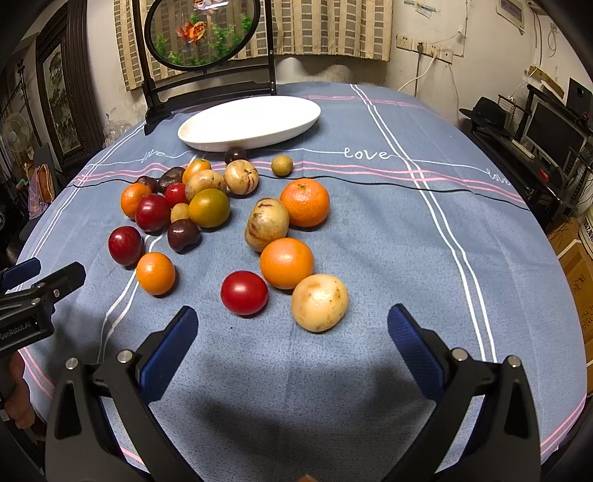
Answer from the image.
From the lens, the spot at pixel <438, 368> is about 2.2 inches away.
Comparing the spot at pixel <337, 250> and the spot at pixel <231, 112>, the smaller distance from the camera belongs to the spot at pixel <337, 250>.
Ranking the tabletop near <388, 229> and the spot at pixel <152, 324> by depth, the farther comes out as the tabletop near <388, 229>.
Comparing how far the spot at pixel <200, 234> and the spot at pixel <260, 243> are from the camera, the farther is the spot at pixel <200, 234>.
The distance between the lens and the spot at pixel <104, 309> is 6.1 inches.
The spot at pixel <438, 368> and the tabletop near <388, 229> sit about 6.4 inches from each other.
